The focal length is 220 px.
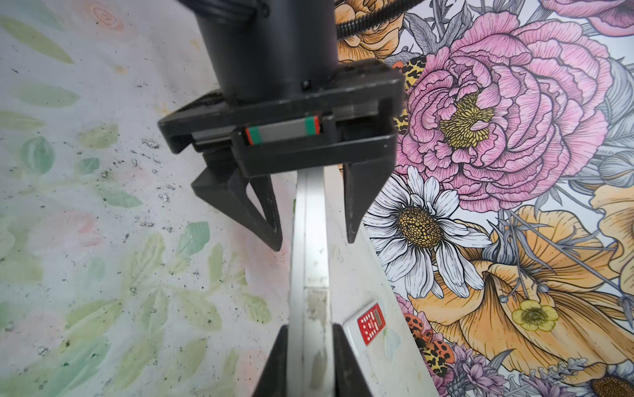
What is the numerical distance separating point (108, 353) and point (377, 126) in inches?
10.22

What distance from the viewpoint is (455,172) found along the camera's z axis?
47.8cm

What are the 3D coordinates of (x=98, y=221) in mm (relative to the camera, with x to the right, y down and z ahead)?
(-203, 9, 212)

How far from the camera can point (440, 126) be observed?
48.4 centimetres

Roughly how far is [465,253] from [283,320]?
0.42 m

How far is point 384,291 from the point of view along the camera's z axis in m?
0.55

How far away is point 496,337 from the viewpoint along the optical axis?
47.0 cm

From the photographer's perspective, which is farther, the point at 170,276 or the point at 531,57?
the point at 531,57

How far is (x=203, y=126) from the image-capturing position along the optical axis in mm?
92

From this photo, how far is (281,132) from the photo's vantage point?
88 mm

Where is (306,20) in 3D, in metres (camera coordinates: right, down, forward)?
(-0.002, -0.062, 0.077)

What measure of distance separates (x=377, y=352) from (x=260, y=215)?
1.398ft

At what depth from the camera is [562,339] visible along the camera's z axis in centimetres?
41.2

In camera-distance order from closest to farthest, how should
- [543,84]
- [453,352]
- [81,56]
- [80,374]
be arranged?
[80,374] < [81,56] < [543,84] < [453,352]

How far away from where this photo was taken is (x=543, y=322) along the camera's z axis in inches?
16.72

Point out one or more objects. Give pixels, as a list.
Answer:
- long white remote control (310, 274)

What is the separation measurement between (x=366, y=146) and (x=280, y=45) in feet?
0.15

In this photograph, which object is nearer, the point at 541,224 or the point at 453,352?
the point at 541,224
